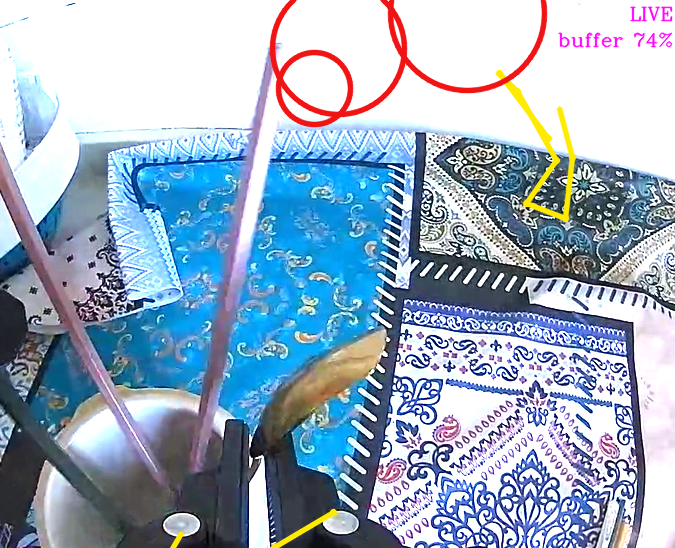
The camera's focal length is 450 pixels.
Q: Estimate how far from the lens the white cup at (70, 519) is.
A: ~13.5 cm
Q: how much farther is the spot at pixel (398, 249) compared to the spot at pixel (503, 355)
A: ~5.1 cm
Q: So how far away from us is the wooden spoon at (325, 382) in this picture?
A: ~11.2 cm
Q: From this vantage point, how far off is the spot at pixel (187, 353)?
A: ~27.0 cm
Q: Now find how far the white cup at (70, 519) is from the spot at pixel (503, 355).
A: ~24.7 cm
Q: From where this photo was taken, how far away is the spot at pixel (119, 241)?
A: ~27.9 cm
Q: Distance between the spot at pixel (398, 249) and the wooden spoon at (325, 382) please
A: ~21.4 cm
